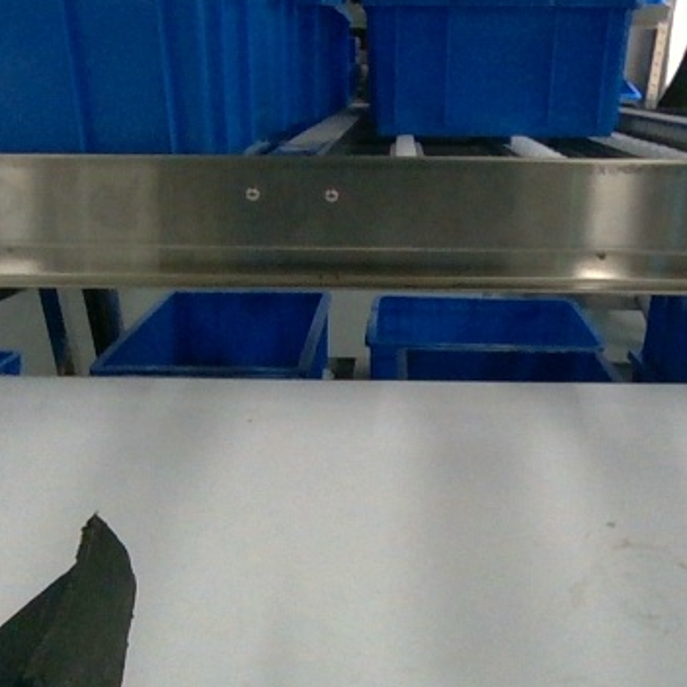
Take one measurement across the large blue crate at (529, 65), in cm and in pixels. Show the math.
Physical size ≈ 30.9 cm
Edge pixels: (369, 65), (623, 65)
Size in pixels = 623 − 369 = 254 px
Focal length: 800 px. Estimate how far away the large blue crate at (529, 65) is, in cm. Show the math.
Depth = focal length × physical size ÷ size in pixels = 800 × 30.9 ÷ 254 = 97.3 cm
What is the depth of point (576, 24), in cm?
95.6
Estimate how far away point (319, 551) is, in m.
0.471
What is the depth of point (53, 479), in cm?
52.9
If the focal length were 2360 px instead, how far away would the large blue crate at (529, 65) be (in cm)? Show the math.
Depth = focal length × physical size ÷ size in pixels = 2360 × 30.9 ÷ 254 = 287.1 cm
